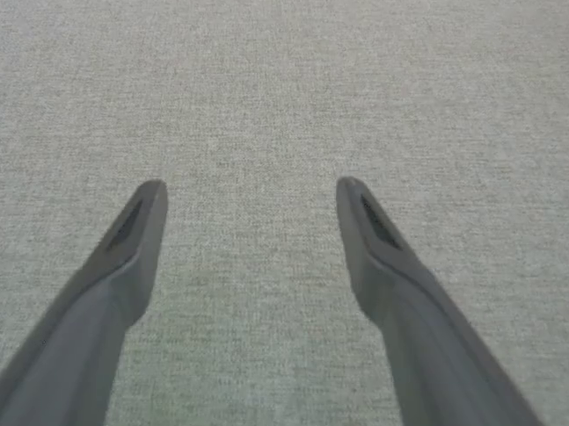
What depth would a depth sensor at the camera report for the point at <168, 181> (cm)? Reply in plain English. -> About 17.3cm.
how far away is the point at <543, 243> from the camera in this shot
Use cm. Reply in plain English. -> Somewhere near 16.5cm.
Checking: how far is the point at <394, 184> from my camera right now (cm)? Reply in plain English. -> I'd say 17.6cm.
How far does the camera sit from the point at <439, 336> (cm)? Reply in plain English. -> It's 7.2cm away.
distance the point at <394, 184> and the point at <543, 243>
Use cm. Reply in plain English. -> Somewhere around 5.5cm.
